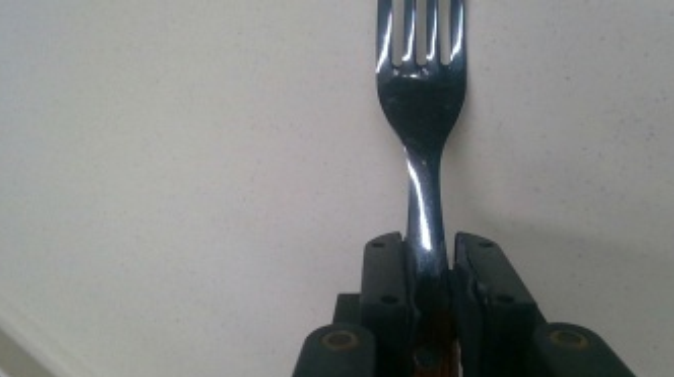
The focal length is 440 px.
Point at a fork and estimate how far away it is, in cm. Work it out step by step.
Pixel: (419, 86)
Opposite edges: (421, 63), (421, 315)
Span in the image = 315 - 63 = 252 px
Physical span ≈ 5.6 cm
Distance from the camera = focal length * physical span / span in the image = 440 * 5.6 / 252 = 9.8 cm
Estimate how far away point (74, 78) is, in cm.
16.6
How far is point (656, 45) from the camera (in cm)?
10.6
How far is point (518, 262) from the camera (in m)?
0.119
